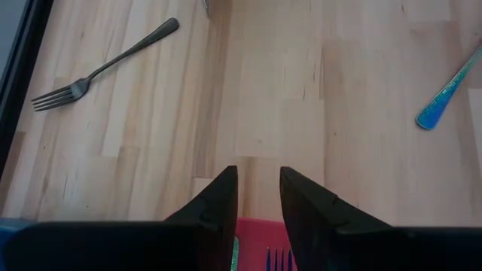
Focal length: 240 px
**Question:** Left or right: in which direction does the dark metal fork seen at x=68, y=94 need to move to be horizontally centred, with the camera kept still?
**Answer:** right

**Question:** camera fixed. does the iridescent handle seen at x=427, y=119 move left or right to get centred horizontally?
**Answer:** left

